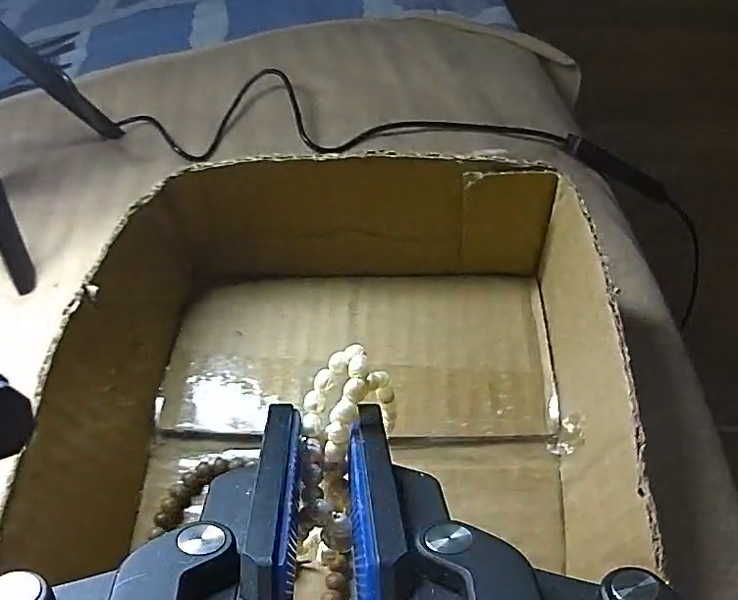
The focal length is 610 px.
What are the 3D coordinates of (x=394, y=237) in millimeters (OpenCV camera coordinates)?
(10, -26, 248)

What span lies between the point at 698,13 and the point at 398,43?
1072 mm

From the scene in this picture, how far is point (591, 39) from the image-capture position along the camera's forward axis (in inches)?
39.95

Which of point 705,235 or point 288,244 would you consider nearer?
point 288,244

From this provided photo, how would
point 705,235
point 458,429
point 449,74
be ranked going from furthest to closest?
point 705,235, point 449,74, point 458,429

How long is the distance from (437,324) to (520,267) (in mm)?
44

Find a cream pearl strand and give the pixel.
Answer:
(351,385)

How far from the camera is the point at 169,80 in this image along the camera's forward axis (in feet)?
1.34

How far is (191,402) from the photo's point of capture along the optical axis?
0.757 ft

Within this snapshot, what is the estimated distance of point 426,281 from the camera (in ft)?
0.85

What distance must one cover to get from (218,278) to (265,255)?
2.7cm

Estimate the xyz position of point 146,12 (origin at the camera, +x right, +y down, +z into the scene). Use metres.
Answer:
(-0.223, -0.292, 0.536)

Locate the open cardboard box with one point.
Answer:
[582,301]

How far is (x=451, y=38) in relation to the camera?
0.41 meters

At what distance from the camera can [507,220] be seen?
0.767 ft

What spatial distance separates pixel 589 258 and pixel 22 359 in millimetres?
260

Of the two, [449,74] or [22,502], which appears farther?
[449,74]

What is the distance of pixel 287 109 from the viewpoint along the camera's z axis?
0.36m

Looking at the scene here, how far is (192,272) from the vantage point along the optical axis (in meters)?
0.26
